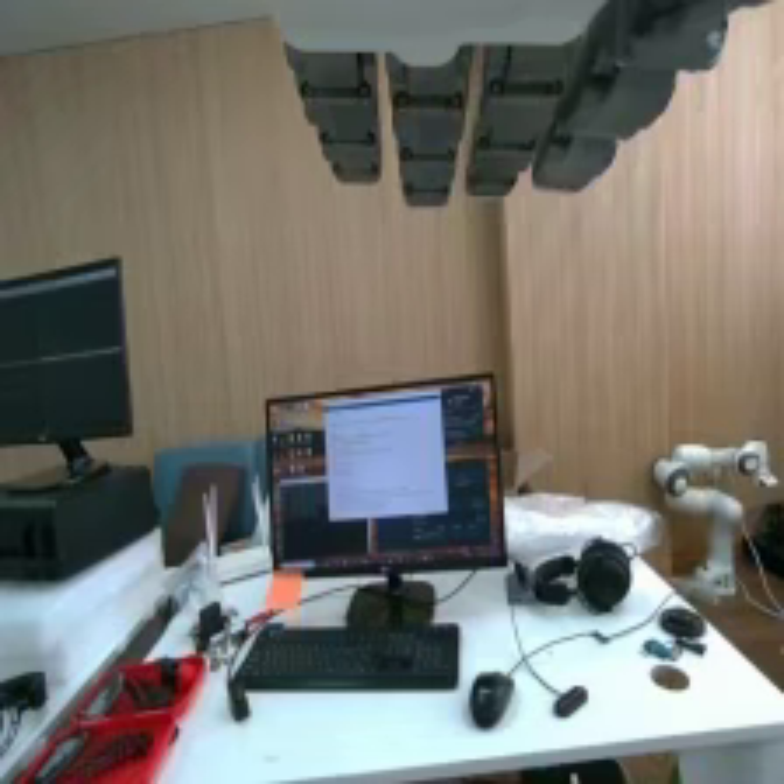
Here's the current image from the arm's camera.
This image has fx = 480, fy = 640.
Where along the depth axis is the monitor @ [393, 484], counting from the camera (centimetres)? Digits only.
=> 107.6
